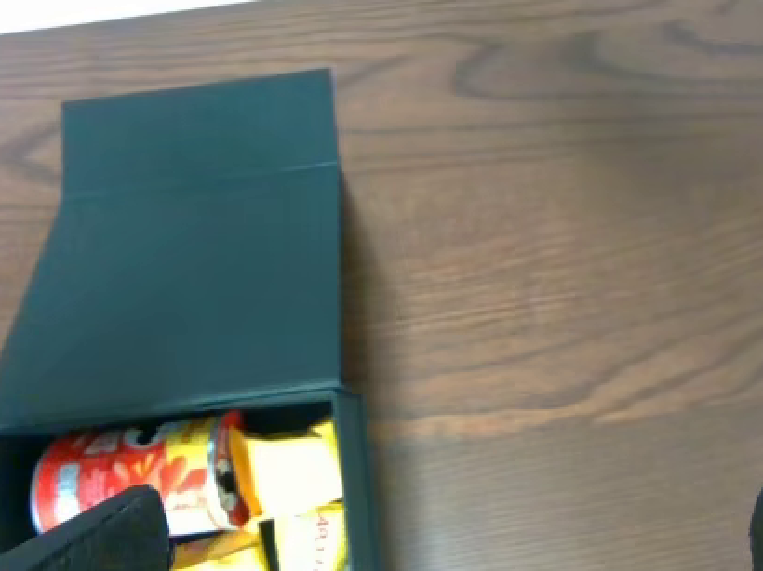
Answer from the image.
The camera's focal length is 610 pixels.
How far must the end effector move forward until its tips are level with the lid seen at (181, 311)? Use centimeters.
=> 25.5
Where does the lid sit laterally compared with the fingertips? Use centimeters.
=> left: 16.3
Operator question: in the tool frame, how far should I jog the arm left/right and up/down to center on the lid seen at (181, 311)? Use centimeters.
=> left: 16.3 and down: 8.0
